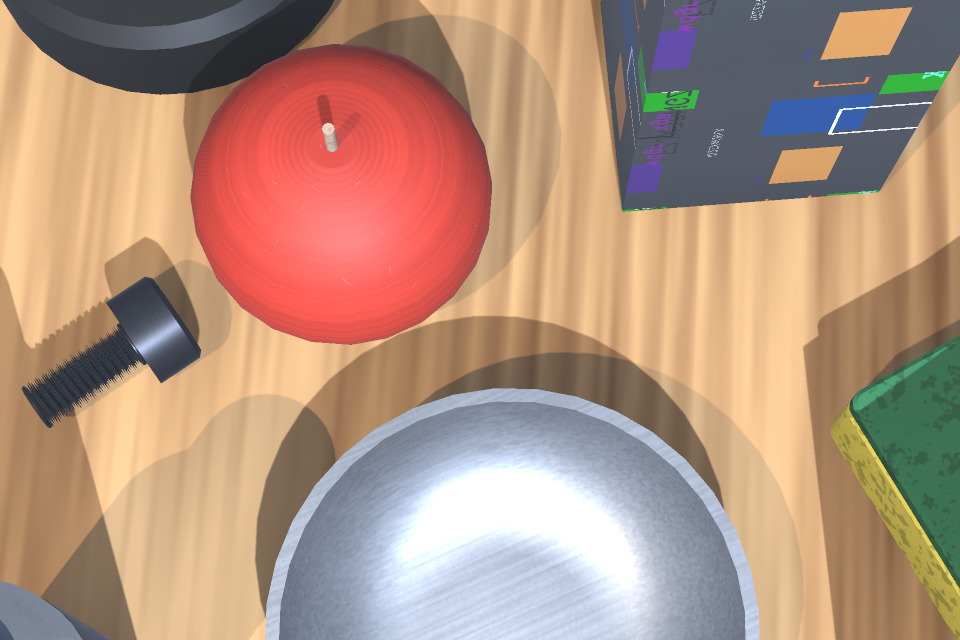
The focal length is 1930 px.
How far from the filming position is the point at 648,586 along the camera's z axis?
43.8 centimetres

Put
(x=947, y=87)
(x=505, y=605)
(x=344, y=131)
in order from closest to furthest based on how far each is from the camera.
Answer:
(x=344, y=131)
(x=505, y=605)
(x=947, y=87)

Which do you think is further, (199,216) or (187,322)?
(187,322)

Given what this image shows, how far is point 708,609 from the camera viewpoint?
16.84 inches

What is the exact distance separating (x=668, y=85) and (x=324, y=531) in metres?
0.124

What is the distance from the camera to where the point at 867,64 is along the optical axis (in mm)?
391

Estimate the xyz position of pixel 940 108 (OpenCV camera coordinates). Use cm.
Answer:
(11.3, -5.2, 47.6)

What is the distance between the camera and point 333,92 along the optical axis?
41.3 cm

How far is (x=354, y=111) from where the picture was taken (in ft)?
1.348

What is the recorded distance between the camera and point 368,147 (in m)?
0.408

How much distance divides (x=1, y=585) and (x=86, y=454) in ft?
0.306

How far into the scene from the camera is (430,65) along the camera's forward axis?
0.480 m

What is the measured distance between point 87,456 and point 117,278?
44 mm

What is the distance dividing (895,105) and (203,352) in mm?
170

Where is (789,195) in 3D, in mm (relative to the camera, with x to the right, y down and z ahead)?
(75, -30, 467)

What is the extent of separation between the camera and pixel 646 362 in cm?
45.9

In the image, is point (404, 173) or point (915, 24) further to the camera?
point (404, 173)
